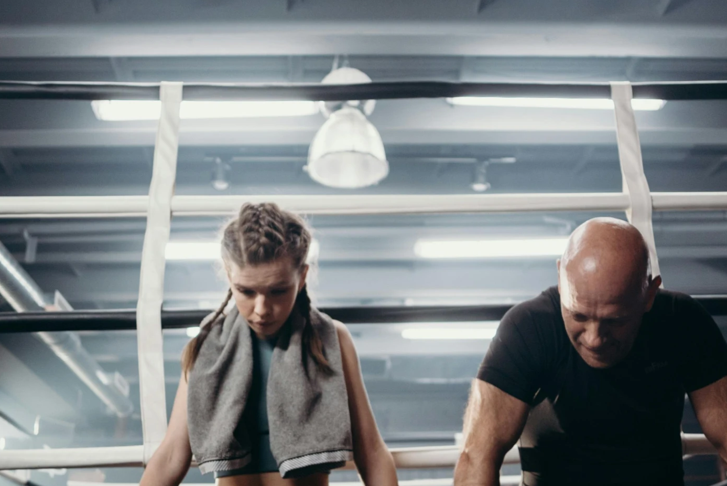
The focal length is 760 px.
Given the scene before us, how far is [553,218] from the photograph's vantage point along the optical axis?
20.5 feet

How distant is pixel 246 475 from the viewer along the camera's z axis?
4.30 feet

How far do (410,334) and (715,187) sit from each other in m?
3.62

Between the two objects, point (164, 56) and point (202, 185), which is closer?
point (164, 56)

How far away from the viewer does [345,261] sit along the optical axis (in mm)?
7026

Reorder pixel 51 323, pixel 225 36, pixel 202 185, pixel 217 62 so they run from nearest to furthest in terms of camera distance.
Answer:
pixel 51 323
pixel 225 36
pixel 217 62
pixel 202 185

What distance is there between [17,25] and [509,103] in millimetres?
2773

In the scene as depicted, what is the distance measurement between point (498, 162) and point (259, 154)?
178 cm

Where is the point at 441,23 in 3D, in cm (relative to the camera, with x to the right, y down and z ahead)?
(41, -114, 411)

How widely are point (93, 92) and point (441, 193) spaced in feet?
14.9

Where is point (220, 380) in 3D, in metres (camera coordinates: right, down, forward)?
(-0.25, 0.24, 1.33)

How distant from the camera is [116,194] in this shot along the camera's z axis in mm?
6053

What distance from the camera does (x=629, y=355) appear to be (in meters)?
1.31

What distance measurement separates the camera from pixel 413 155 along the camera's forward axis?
567 cm

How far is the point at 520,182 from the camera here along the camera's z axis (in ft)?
19.5

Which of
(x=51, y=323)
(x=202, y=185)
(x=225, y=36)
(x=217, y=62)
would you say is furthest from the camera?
(x=202, y=185)

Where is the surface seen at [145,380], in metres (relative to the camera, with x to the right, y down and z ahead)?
(-0.38, 0.24, 1.32)

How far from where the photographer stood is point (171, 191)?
4.85ft

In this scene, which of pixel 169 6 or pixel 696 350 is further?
pixel 169 6

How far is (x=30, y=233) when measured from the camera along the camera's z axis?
21.3 ft

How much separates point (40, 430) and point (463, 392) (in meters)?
5.24

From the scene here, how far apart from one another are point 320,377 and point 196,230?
507 centimetres
